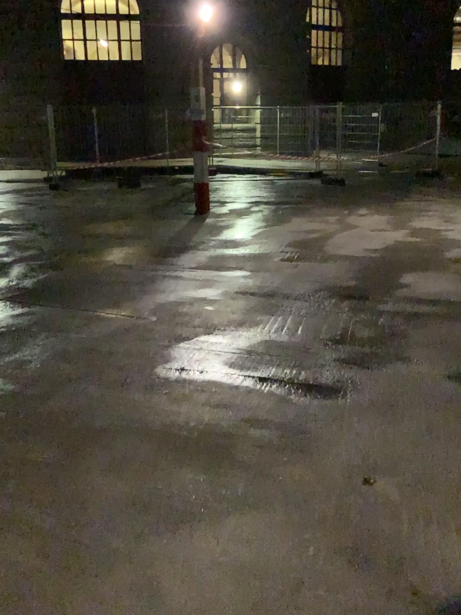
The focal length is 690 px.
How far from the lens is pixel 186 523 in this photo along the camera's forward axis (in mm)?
2387

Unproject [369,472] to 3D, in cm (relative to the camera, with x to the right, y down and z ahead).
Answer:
(55, 65, 271)

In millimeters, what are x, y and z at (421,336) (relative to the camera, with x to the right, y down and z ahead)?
(1253, 193, 4467)

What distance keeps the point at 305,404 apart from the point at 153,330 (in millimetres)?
1578

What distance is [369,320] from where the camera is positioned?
15.9ft

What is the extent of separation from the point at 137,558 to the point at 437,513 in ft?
3.39

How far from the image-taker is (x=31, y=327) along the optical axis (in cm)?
473

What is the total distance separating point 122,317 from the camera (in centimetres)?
496

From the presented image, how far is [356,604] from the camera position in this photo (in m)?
1.96

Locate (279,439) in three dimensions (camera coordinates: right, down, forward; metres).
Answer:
(0.22, 0.58, 3.02)

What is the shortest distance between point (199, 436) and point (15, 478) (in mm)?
778

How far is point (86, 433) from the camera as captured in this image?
3092mm

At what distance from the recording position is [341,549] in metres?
2.22

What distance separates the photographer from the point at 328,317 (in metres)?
4.93

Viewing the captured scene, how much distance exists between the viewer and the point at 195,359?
409cm
